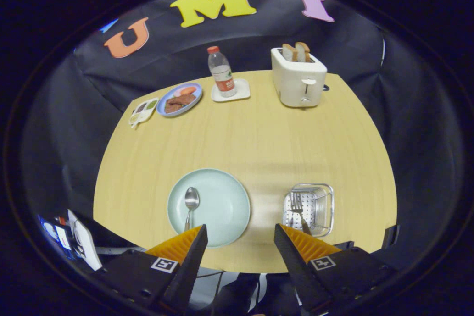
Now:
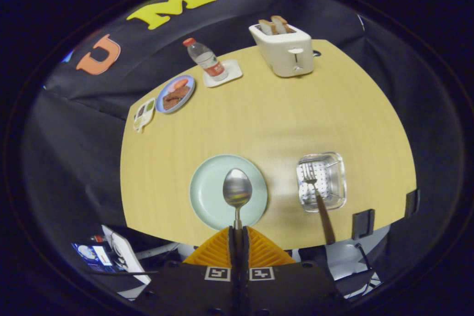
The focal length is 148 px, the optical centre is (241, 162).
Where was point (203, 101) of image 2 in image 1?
[205, 113]
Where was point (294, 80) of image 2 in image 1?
[298, 111]
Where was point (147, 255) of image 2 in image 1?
[106, 252]
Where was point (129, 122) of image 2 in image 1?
[126, 115]
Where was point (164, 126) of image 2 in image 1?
[160, 129]
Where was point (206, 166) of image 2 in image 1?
[192, 178]
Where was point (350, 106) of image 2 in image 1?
[345, 143]
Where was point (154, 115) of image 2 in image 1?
[153, 115]
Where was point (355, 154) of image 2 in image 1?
[342, 188]
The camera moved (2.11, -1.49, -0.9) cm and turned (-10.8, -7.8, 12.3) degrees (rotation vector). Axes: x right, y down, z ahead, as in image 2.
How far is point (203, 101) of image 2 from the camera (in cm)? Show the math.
Match in image 1: (205, 113)
Lens distortion: too large to triangulate
Estimated depth ~ 44.4 cm
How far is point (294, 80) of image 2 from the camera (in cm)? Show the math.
Match in image 1: (298, 111)
Lens distortion: too large to triangulate
Estimated depth ~ 35.1 cm
